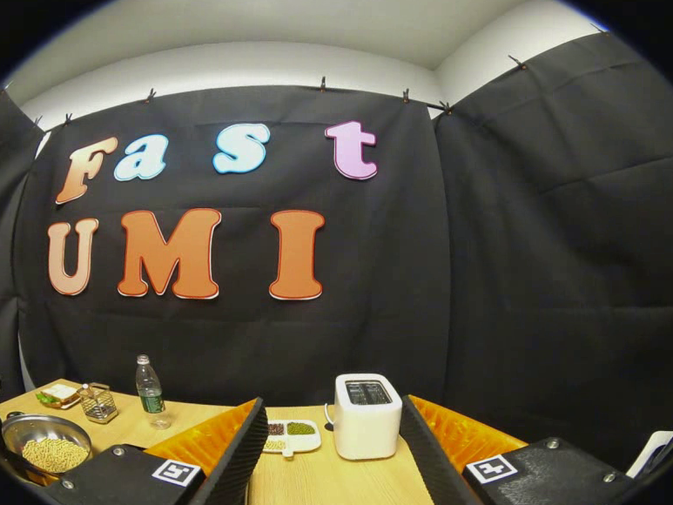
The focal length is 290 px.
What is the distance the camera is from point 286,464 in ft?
1.340

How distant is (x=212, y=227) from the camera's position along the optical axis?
33.74 inches

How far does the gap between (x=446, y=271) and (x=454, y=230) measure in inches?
7.53

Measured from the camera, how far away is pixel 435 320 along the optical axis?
954mm

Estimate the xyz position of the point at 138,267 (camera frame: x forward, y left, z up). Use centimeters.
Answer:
(77.6, 67.2, -3.9)

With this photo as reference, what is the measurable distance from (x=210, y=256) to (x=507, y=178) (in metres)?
1.041

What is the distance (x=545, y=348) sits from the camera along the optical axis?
22.87 inches

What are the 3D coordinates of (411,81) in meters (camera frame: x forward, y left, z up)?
(1.255, -0.419, 1.115)

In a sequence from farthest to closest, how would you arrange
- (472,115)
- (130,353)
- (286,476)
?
(472,115) → (130,353) → (286,476)

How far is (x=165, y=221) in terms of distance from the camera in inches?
32.43

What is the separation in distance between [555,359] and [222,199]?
3.869 ft

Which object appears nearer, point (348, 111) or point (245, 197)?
point (245, 197)

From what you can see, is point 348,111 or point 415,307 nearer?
point 415,307

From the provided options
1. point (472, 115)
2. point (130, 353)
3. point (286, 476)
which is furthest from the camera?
point (472, 115)

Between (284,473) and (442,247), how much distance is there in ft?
3.135

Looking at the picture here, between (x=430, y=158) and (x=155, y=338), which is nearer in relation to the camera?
(x=155, y=338)

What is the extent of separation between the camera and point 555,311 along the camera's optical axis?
583 mm

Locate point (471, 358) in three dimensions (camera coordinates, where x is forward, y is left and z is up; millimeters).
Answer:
(837, -483, -411)

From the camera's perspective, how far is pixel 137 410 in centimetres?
54.2

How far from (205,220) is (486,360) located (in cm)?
108.6

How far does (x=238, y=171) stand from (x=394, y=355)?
92.9 cm

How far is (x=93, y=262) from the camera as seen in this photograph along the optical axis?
0.732 m

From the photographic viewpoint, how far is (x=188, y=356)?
2.539 ft
